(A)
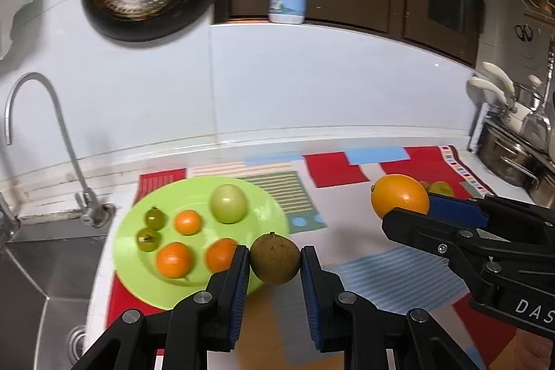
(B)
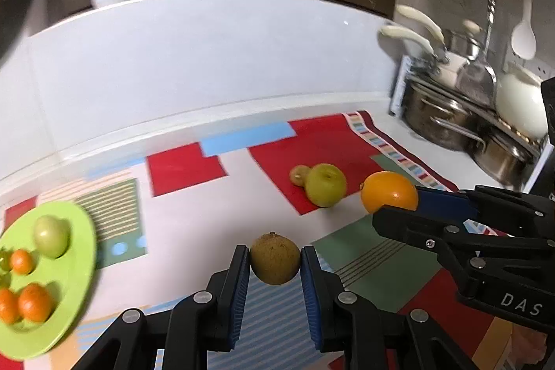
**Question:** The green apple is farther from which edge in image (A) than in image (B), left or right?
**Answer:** right

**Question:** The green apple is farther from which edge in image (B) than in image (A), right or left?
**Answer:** left

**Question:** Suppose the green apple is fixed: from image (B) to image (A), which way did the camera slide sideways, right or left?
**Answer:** right

